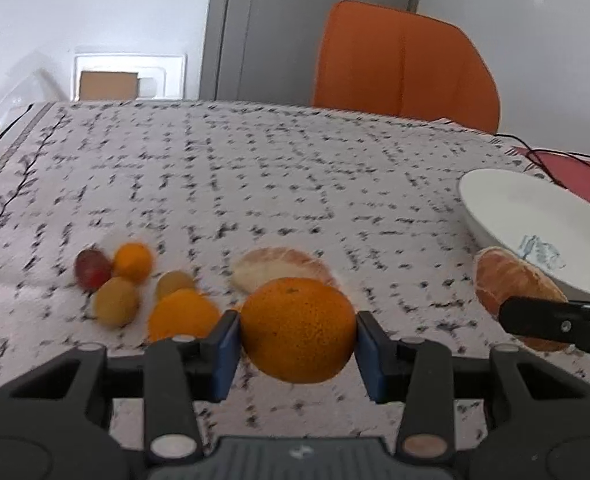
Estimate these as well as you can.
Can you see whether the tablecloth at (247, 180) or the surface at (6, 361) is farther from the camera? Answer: the tablecloth at (247, 180)
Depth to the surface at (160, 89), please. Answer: 1613 mm
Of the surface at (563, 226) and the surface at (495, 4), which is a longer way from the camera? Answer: the surface at (495, 4)
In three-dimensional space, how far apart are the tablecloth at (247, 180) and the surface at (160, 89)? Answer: 1452 mm
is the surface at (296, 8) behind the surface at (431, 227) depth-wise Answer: yes
